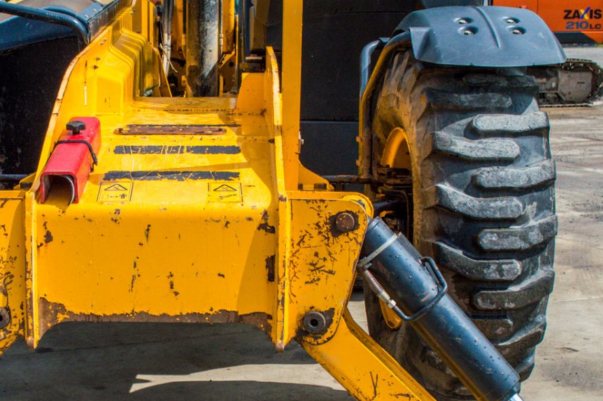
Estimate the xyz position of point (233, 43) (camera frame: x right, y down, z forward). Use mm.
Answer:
(-369, -834, 5531)

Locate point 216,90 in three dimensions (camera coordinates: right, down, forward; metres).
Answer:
(-0.42, -0.54, 5.08)

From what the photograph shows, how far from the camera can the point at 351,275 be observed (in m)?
2.98

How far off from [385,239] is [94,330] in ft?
10.2

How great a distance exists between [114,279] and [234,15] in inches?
115

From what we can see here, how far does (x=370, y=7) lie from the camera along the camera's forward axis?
512 centimetres

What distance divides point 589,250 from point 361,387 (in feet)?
17.1

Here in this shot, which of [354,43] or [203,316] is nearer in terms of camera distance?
[203,316]

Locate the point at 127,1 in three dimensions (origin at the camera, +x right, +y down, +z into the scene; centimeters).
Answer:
(-96, -109, 563)

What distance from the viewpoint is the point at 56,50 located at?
4770mm

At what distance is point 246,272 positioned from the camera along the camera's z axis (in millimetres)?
2940

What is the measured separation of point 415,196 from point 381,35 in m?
1.72

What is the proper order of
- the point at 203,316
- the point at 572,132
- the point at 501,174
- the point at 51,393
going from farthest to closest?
the point at 572,132 → the point at 51,393 → the point at 501,174 → the point at 203,316

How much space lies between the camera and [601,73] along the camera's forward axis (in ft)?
60.7

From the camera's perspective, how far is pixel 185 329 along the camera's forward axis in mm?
5686

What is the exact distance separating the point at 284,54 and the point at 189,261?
0.77 metres

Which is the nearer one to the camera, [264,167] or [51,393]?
[264,167]

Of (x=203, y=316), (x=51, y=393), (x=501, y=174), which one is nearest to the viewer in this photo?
(x=203, y=316)

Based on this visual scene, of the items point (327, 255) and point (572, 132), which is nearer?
point (327, 255)

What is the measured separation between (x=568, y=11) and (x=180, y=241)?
57.8 ft

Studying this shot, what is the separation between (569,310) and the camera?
6318mm

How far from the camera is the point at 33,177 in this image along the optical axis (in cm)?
351

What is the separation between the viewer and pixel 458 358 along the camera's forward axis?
10.1 ft
